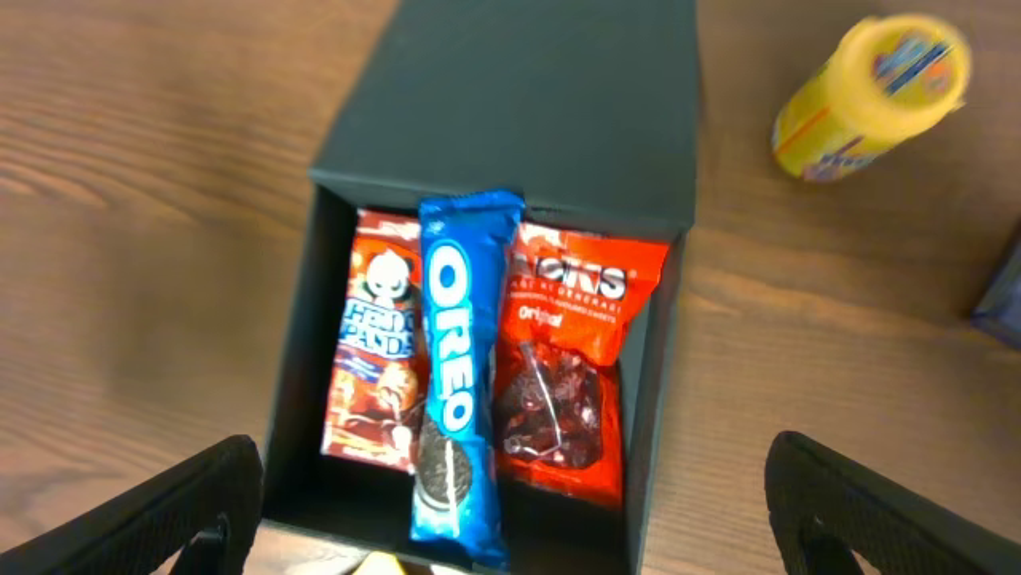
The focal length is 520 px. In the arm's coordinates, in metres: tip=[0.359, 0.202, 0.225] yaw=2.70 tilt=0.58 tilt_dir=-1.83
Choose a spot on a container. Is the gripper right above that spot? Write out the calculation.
Container: at (884, 90)
Where the gripper would land: (548, 396)
Offset right in the image ≈ 0.157 m
Offset up in the image ≈ 0.144 m
Image right, in the arm's axes = (cos(yaw), sin(yaw)) = (cos(2.70), sin(2.70)) = (-0.904, 0.427)
Image up, in the arm's axes = (-sin(yaw), cos(yaw)) = (-0.427, -0.904)
Move = offset right × image right + offset up × image up = 0.157 × (-0.904, 0.427) + 0.144 × (-0.427, -0.904) = (-0.203, -0.063) m
Target = tip + move = (0.359, 0.202) + (-0.203, -0.063) = (0.156, 0.139) m
Distance to move = √((-0.203)² + (-0.063)²) = 0.213 m
Lined up (within 0.02 m)? 0.213 ≥ 0.02, so no
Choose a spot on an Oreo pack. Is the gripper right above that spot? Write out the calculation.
Oreo pack: at (469, 222)
Where the gripper would land: (548, 396)
Offset right in the image ≈ -0.037 m
Offset up in the image ≈ 0.087 m
Image right, in the arm's axes = (cos(yaw), sin(yaw)) = (cos(2.70), sin(2.70)) = (-0.904, 0.427)
Image up, in the arm's axes = (-sin(yaw), cos(yaw)) = (-0.427, -0.904)
Move = offset right × image right + offset up × image up = -0.037 × (-0.904, 0.427) + 0.087 × (-0.427, -0.904) = (-0.004, -0.094) m
Target = tip + move = (0.359, 0.202) + (-0.004, -0.094) = (0.355, 0.108) m
Distance to move = √((-0.004)² + (-0.094)²) = 0.094 m
Lined up (within 0.02 m)? 0.094 ≥ 0.02, so no
